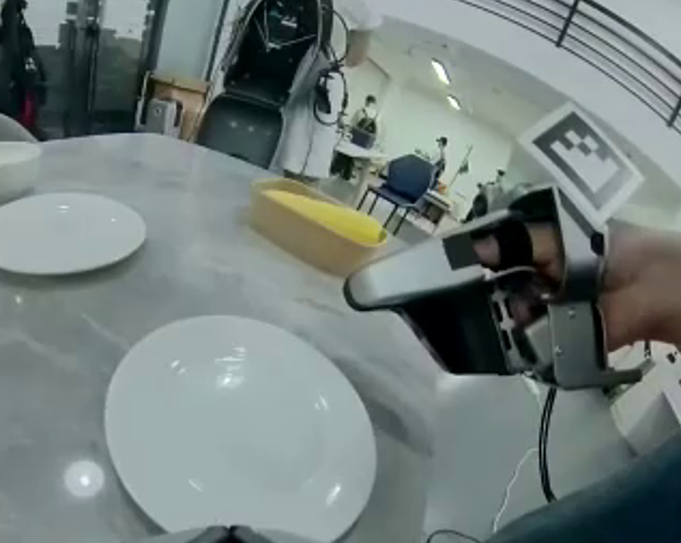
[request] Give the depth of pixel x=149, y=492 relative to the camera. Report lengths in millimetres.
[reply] 98 millimetres
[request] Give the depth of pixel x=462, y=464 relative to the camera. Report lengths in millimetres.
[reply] 1350 millimetres
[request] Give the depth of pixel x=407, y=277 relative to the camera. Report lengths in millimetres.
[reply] 196 millimetres
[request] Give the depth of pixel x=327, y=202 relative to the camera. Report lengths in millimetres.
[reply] 422 millimetres
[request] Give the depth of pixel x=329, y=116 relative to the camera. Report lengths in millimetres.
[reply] 1270 millimetres
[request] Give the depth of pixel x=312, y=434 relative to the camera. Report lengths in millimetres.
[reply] 176 millimetres
